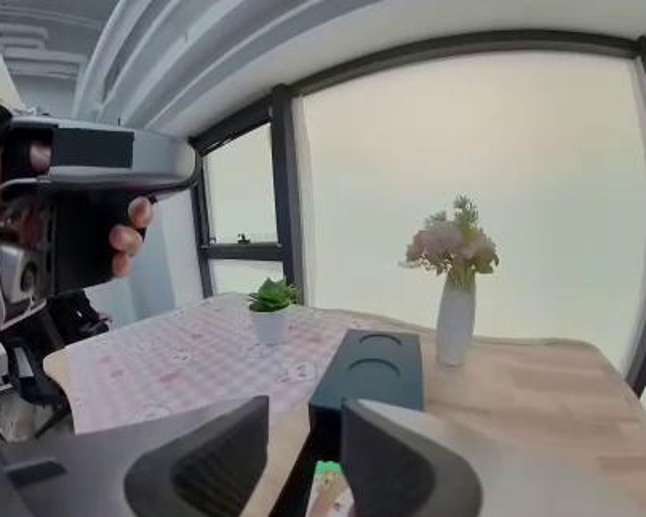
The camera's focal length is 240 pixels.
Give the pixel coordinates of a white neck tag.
white neck tag not visible
